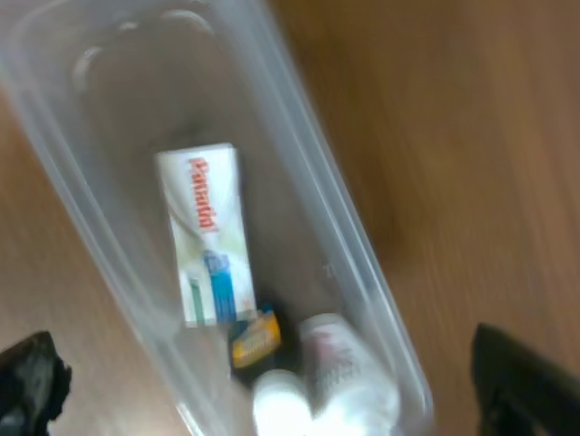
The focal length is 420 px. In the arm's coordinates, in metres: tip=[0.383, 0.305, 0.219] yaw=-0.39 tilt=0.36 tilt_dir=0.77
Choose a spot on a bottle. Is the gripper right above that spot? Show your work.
Bottle: pixel (353, 390)
Spot straight below the gripper: (206, 222)
Offset right in the picture ~ 0.078 m
Offset up in the picture ~ -0.086 m
Picture right, in the arm's axes = (cos(yaw), sin(yaw)) = (cos(-0.39), sin(-0.39)) = (0.925, -0.380)
Picture up, in the arm's axes = (-sin(yaw), cos(yaw)) = (0.380, 0.925)
Move = offset right * picture right + offset up * picture up = 0.078 * (0.925, -0.380) + (-0.086) * (0.380, 0.925) = (0.039, -0.109) m
New position = tip + move = (0.383, 0.305) + (0.039, -0.109) = (0.422, 0.196) m
Length of the move = sqrt(0.039**2 + (-0.109)**2) = 0.116 m
Lined up (within 0.02 m)? 0.116 >= 0.02, so no
